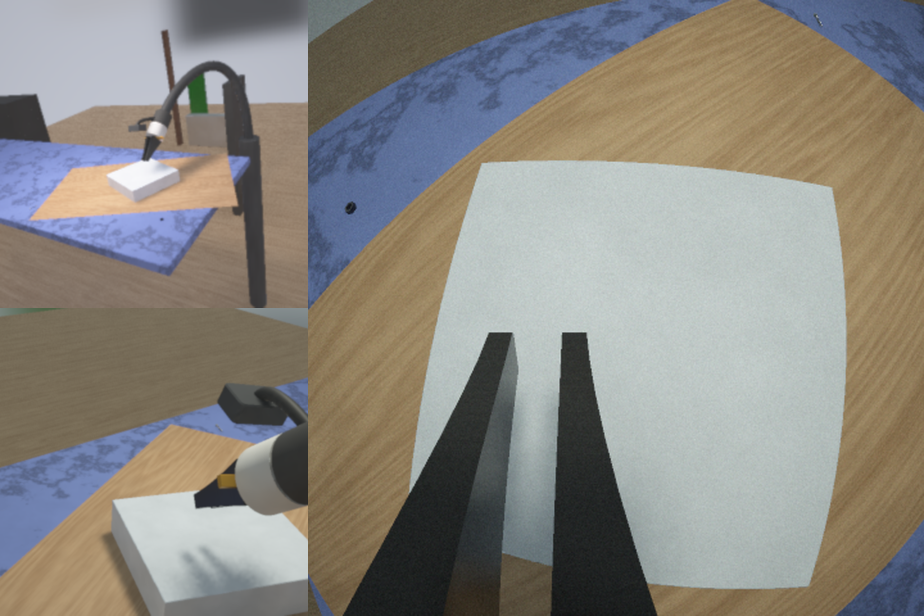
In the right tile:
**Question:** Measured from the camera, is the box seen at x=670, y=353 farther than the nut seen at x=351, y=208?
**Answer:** no

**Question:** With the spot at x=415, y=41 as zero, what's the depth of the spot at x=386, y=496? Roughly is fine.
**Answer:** Just about -64 inches.

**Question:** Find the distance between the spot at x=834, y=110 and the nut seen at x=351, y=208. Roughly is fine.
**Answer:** Approximately 16 inches.

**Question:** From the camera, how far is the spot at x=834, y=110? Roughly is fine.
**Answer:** Close to 9 inches.

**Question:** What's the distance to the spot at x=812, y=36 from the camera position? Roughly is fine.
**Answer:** About 10 inches.

